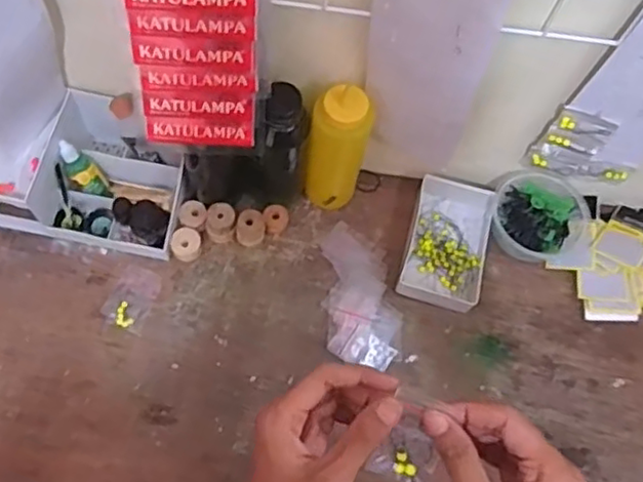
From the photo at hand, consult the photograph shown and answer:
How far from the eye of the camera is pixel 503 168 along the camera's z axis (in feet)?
2.483

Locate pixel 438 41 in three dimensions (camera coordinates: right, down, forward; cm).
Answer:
(9.2, -16.1, 52.6)

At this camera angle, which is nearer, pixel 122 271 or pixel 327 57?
pixel 327 57

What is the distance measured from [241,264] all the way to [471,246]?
261 millimetres

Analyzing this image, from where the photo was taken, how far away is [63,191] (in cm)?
70.6

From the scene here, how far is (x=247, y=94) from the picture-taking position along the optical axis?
56.6 cm

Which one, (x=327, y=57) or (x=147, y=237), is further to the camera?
(x=147, y=237)

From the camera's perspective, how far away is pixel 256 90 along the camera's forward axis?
563 millimetres

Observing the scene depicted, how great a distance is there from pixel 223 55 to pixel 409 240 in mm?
331

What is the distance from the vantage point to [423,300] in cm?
74.0

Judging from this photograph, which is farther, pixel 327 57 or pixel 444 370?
pixel 444 370

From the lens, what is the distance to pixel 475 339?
735 millimetres

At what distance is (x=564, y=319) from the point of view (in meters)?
0.749

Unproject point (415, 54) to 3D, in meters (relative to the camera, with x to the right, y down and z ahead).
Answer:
(0.078, -0.158, 0.554)

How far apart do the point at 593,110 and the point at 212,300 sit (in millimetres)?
424

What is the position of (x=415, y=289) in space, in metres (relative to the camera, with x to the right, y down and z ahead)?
(0.100, 0.051, 0.741)

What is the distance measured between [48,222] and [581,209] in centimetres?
58.4

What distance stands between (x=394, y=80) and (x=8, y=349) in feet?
1.592

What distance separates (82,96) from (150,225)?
0.578ft

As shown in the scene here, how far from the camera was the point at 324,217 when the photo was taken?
2.537 ft

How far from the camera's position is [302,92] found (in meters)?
0.624
